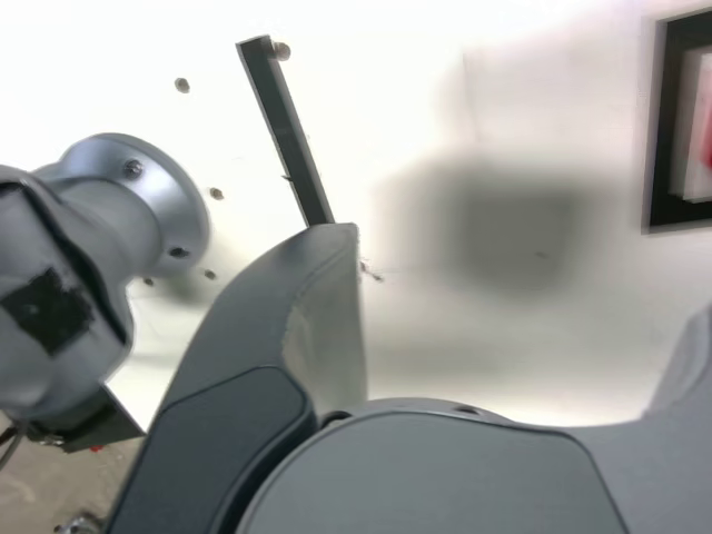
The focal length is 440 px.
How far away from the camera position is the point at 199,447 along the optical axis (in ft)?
0.210

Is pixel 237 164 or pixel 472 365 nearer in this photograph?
pixel 237 164

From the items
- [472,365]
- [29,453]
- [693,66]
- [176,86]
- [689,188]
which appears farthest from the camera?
[29,453]

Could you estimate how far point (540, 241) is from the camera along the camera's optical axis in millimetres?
251

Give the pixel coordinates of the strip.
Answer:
(287,127)

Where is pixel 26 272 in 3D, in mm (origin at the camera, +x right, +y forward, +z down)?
(-149, 197, 2)

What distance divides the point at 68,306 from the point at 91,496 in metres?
2.836

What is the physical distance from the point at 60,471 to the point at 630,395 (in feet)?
9.310

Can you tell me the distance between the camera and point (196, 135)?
0.259 m

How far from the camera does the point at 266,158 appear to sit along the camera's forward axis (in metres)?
0.257

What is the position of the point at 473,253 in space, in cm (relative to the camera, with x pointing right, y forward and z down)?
(7.3, 26.4, -0.9)

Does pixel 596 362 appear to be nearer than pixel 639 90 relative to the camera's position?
No

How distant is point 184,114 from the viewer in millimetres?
252

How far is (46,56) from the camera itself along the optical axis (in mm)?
250

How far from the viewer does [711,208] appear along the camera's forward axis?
0.220 metres

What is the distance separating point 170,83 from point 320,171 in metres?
0.097

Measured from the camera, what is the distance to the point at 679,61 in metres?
0.189

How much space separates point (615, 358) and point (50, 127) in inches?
15.72
